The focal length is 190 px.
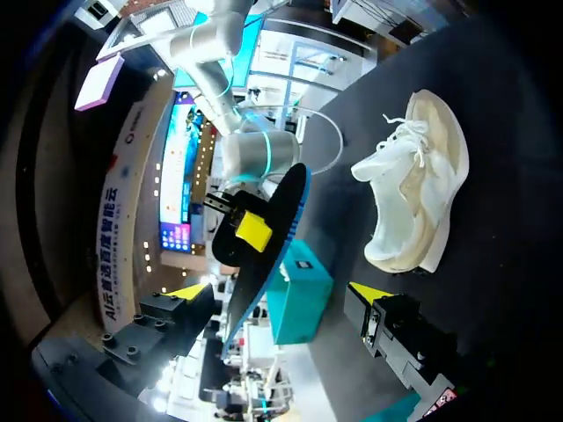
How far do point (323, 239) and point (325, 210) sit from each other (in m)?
0.105

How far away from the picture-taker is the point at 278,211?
165 millimetres

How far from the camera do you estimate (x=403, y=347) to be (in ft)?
0.134

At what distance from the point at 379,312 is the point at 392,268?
7.12 inches

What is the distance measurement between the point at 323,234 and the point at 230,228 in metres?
0.461

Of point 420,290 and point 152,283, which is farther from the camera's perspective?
point 152,283

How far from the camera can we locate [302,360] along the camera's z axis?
614 millimetres

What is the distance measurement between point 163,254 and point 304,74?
7.109 meters

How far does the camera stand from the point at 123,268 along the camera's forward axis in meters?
3.715

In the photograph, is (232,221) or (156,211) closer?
(232,221)

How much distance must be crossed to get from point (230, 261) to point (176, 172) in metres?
6.651

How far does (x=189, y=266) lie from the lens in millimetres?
6075

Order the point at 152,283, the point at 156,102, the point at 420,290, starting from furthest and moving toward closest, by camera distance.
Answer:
the point at 152,283, the point at 156,102, the point at 420,290

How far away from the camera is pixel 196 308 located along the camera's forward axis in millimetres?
76

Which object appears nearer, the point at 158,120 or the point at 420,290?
the point at 420,290

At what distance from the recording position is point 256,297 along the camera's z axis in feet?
0.433

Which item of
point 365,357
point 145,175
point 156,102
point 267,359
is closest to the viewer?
point 365,357

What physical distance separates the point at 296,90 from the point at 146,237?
245.90 inches

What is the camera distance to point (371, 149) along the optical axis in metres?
0.407

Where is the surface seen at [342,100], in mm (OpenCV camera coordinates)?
(230, -422, 564)

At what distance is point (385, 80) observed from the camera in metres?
0.319

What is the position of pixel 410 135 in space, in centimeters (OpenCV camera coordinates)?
(16.2, -9.9, 17.5)

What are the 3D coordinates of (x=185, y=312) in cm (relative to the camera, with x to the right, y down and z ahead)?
(-4.2, 4.3, 6.6)
